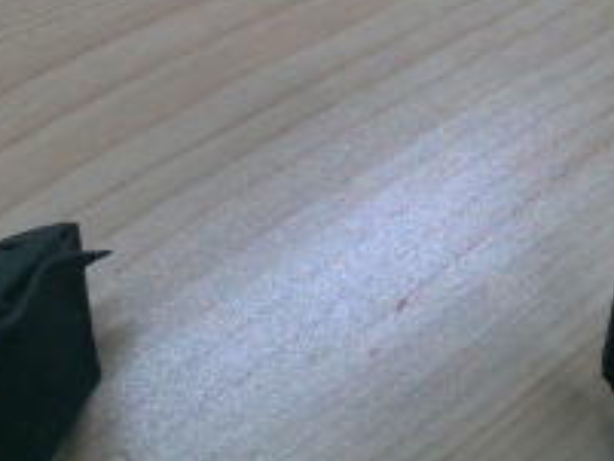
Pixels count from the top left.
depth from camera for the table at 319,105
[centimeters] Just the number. 13.0
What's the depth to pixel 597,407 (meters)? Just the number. 0.104
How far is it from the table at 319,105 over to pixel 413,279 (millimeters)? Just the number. 40
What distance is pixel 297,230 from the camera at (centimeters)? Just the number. 11.5
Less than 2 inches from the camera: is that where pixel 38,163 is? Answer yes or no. No.
